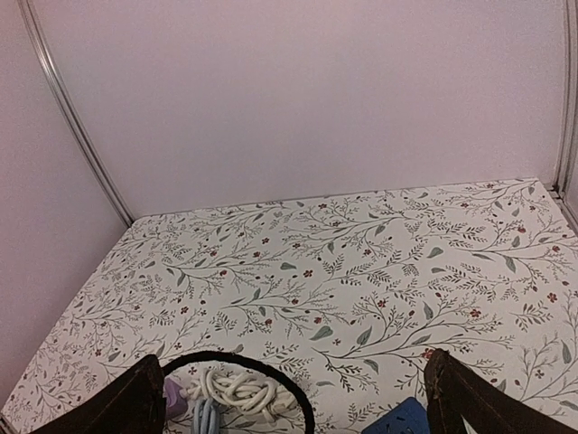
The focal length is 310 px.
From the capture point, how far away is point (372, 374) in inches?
13.43

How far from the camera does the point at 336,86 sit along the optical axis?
1.759 feet

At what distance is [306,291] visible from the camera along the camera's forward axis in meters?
0.486

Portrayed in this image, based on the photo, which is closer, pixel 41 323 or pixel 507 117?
pixel 507 117

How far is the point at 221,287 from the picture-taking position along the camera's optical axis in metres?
0.550

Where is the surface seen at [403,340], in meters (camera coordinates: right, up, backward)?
(0.149, -0.165, -0.366)

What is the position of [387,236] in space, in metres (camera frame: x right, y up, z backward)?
(0.175, -0.038, -0.534)

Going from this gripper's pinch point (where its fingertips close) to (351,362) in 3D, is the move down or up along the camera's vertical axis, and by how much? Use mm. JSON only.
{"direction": "down", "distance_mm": 137}

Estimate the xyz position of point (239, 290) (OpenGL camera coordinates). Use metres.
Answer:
(-0.089, -0.133, -0.531)

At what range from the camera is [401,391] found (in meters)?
0.310

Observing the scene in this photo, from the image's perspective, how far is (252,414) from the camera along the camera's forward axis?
315 mm

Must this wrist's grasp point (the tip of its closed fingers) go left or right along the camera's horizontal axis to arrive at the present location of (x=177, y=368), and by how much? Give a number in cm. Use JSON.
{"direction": "left", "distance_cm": 17.8}

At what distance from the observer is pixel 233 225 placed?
0.708m

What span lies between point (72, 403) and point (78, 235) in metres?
0.492

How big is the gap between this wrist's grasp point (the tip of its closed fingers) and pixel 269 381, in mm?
325

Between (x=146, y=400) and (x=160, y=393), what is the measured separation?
11mm

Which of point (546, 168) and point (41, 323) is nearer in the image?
point (546, 168)

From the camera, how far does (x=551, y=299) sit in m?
0.318

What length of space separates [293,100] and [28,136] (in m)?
0.689

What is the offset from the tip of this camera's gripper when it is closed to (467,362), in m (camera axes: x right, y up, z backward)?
(0.217, -0.128, -0.214)

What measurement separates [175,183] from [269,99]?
36.3 cm

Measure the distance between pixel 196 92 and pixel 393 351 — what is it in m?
0.607

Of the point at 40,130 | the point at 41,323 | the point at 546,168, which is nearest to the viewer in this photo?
the point at 546,168

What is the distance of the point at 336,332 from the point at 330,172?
35.7 cm

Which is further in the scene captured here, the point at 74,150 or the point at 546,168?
the point at 74,150

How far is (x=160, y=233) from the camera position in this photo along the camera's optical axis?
78.2cm

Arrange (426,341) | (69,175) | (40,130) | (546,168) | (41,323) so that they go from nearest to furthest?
(426,341)
(546,168)
(41,323)
(40,130)
(69,175)
